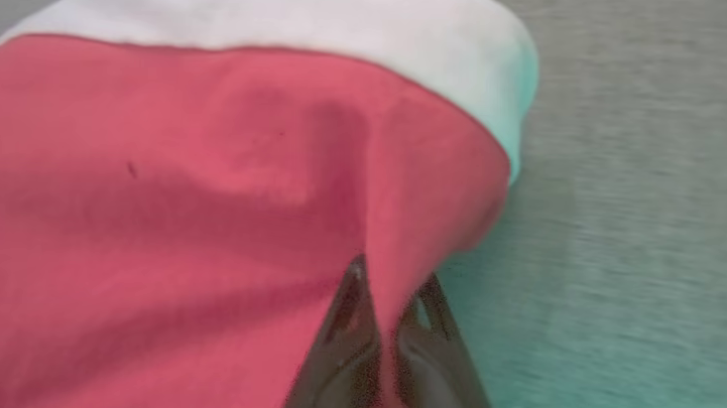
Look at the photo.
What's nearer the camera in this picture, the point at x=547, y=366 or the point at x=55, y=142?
The point at x=547, y=366.
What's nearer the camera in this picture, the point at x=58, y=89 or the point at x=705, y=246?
The point at x=705, y=246.
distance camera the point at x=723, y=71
11.4 centimetres.
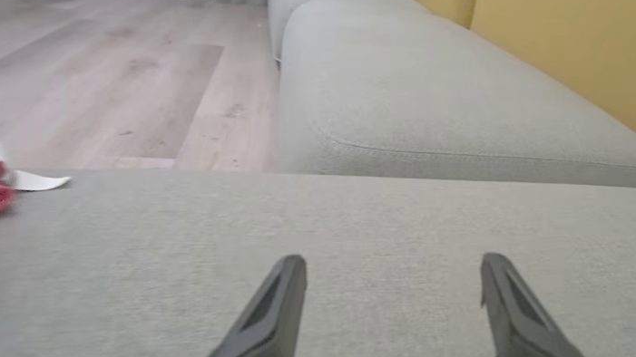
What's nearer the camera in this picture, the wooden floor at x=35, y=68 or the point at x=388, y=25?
The point at x=388, y=25.
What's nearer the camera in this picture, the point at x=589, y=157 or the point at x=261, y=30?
The point at x=589, y=157.
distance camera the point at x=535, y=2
111.6 centimetres.
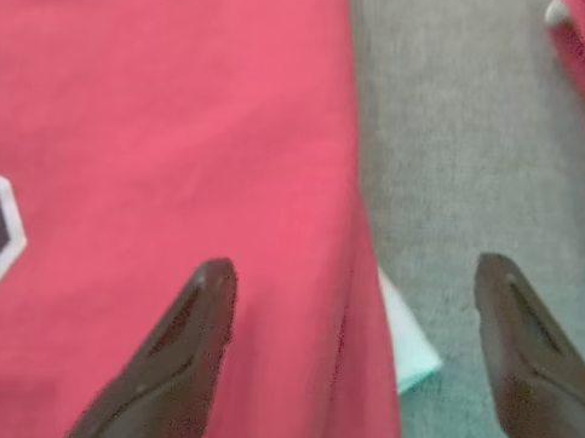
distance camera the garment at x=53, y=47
14.7 centimetres.
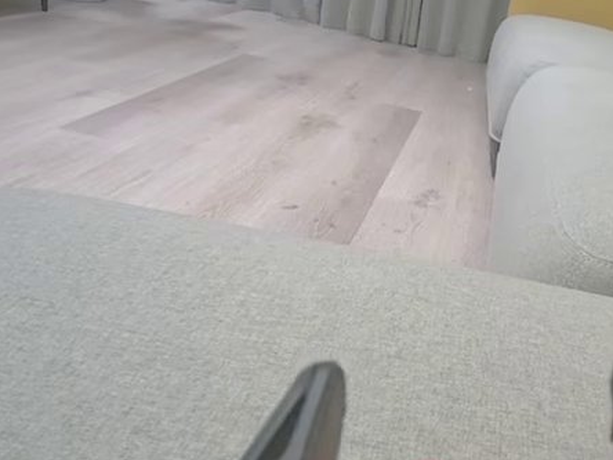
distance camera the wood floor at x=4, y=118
175.1 centimetres.
